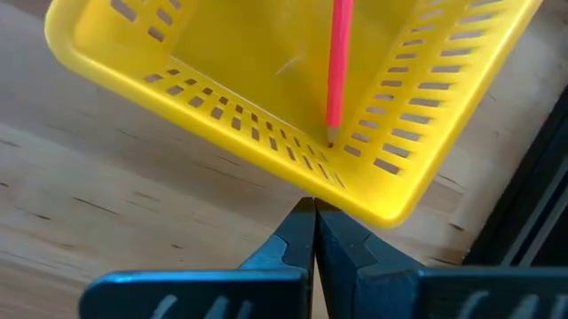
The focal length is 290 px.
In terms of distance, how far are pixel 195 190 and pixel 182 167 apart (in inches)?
0.51

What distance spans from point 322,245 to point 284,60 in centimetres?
8.9

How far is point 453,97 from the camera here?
0.322ft

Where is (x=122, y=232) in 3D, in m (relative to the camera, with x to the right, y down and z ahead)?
(-0.080, 0.035, 0.136)

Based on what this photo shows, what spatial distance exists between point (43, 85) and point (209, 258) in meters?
0.11

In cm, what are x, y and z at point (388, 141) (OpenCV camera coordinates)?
(4.0, -0.7, 11.8)

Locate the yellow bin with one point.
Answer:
[265,115]

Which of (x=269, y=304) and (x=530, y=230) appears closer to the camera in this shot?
(x=269, y=304)

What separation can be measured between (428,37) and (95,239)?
178mm

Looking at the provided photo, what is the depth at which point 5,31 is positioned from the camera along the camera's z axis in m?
0.11

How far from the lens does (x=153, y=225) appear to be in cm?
13.9

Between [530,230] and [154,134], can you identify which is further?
[530,230]

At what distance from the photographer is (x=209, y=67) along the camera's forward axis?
0.13 meters

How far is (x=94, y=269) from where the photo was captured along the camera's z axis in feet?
0.45

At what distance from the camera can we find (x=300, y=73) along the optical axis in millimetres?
139

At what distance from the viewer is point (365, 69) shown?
146mm

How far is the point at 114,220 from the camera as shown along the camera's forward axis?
0.439ft

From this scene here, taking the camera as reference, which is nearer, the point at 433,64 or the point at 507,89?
the point at 433,64
